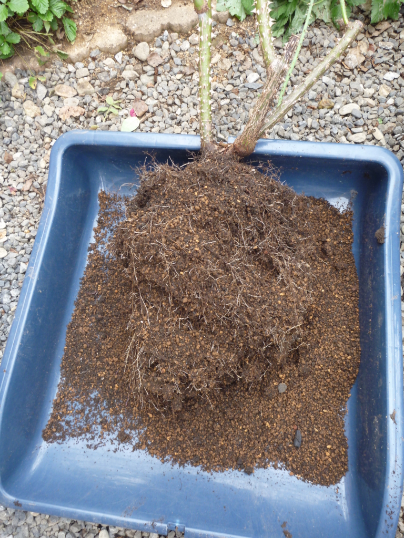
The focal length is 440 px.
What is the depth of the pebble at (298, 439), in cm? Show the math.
Edge pixels: (299, 429), (296, 447)
Actual span ~ 2.8 cm
Span in the image = sqrt((299 - 296)**2 + (447 - 429)**2) = 18 px
Distance = focal length * actual span / span in the image = 440 * 2.8 / 18 = 68.4 cm
